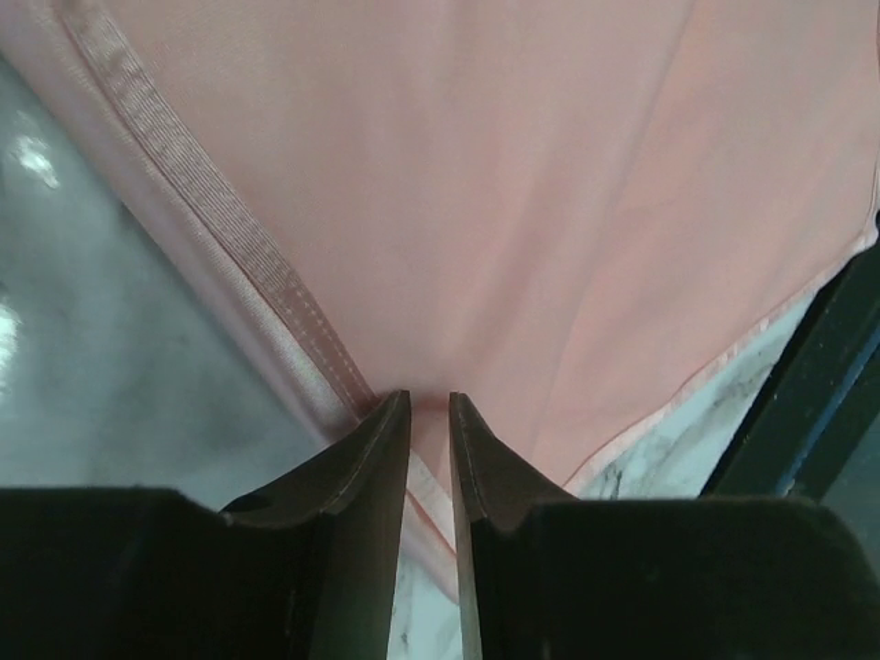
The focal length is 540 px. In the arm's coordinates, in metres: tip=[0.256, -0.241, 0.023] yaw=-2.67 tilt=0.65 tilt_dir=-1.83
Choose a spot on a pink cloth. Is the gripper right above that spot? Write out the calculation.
Pink cloth: pixel (542, 209)
Spot straight below the gripper: (413, 397)
Offset right in the picture ~ 0.040 m
Offset up in the picture ~ 0.049 m
Picture right, in the arm's axes = (cos(yaw), sin(yaw)) = (cos(-2.67), sin(-2.67)) = (-0.891, -0.454)
Picture up, in the arm's axes = (-sin(yaw), cos(yaw)) = (0.454, -0.891)
Move = offset right * picture right + offset up * picture up = 0.040 * (-0.891, -0.454) + 0.049 * (0.454, -0.891) = (-0.013, -0.062) m
Goal = tip + move = (0.256, -0.241) + (-0.013, -0.062) = (0.243, -0.303) m
Length of the move = sqrt((-0.013)**2 + (-0.062)**2) = 0.063 m
Lined up (within 0.02 m)? 0.063 >= 0.02, so no
